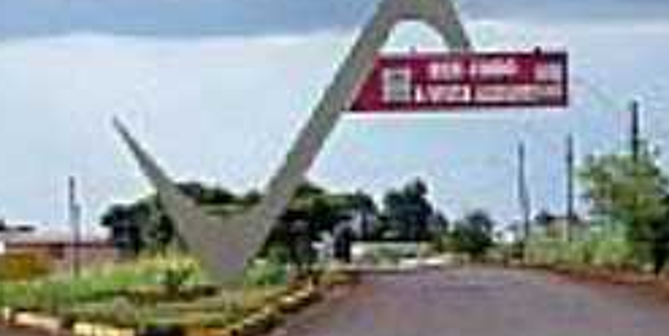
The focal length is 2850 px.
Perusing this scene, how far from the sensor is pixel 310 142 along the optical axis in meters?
66.8

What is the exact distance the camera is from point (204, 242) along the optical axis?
218ft

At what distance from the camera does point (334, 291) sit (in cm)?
6867

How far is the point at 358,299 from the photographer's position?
60.4 metres

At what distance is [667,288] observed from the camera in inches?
2462

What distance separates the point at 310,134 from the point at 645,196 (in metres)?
14.7

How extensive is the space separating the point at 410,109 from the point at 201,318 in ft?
70.0

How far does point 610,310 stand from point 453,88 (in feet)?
63.7

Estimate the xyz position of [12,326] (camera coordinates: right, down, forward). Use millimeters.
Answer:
(-5970, 2940, 53193)

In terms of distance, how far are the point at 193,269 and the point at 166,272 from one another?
165 cm

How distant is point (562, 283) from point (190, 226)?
9654 millimetres

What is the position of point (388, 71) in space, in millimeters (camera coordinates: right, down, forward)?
(1247, -2216, 65597)

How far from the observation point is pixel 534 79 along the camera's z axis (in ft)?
221

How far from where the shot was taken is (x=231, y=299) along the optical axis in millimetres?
57765

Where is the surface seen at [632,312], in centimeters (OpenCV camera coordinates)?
(486, 237, 4630)

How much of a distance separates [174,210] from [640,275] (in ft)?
52.0

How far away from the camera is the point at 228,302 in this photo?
55.8 metres

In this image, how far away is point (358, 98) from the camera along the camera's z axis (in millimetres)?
65947
